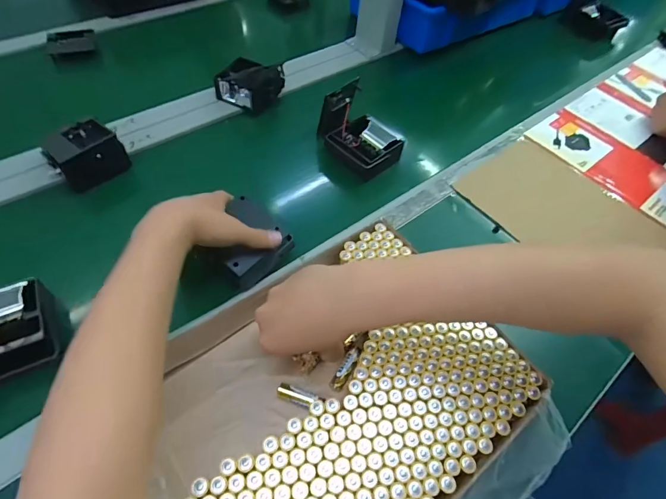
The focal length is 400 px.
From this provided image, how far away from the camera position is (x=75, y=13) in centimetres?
108.3

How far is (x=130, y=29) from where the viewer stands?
2.706ft

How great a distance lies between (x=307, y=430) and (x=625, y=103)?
83.0 cm

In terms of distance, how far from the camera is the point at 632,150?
662 millimetres

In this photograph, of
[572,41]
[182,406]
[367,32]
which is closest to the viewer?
[182,406]

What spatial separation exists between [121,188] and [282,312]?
18.16 inches

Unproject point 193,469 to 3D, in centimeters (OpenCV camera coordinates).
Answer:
(-12.8, 20.3, 36.5)

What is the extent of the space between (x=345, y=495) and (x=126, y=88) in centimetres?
91.4

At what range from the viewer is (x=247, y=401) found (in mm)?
410

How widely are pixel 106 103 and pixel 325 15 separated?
0.691 meters

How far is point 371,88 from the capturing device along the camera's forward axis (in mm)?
932

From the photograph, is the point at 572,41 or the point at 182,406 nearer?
the point at 182,406

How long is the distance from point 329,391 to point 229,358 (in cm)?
11.7

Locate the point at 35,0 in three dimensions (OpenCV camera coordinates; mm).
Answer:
(-768, -645, 1024)

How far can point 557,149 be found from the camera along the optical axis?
2.149 ft

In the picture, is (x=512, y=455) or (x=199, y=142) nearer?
(x=512, y=455)

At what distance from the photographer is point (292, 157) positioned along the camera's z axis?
731mm

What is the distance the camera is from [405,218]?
55.8 centimetres

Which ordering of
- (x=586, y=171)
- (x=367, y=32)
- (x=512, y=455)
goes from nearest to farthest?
1. (x=512, y=455)
2. (x=586, y=171)
3. (x=367, y=32)

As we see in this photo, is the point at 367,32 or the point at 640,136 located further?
the point at 367,32

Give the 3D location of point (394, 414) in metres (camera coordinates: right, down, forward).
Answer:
(0.055, 0.148, 0.354)

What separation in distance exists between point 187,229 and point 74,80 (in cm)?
67.3

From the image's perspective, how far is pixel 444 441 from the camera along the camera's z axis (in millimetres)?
345
